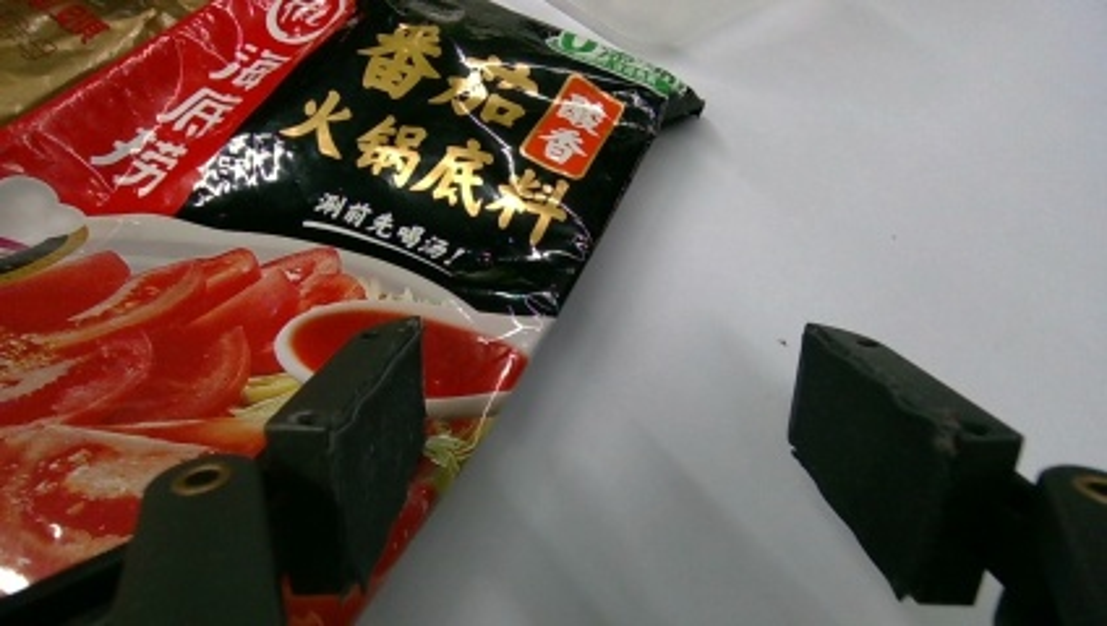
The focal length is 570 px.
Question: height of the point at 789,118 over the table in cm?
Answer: 0.0 cm

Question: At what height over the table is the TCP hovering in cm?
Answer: 2.8 cm

